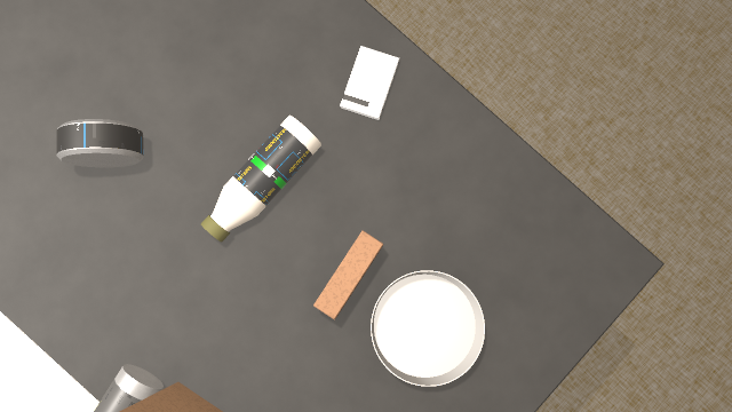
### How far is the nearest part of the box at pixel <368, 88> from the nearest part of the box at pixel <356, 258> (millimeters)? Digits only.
130

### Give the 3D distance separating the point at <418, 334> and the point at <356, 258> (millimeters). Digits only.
114

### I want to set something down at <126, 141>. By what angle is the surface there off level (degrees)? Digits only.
58

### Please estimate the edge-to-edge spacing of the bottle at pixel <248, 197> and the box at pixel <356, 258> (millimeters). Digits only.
97

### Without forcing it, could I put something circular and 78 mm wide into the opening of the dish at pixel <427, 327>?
Yes.

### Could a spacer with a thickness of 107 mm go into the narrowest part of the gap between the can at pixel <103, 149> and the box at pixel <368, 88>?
Yes.

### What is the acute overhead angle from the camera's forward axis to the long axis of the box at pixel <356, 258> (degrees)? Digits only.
36

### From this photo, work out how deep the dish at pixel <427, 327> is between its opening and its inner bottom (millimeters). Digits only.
39

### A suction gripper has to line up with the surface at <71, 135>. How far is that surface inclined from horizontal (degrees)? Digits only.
18

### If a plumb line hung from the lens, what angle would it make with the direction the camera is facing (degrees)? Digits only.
7

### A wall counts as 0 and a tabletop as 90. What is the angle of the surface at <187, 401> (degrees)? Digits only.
0

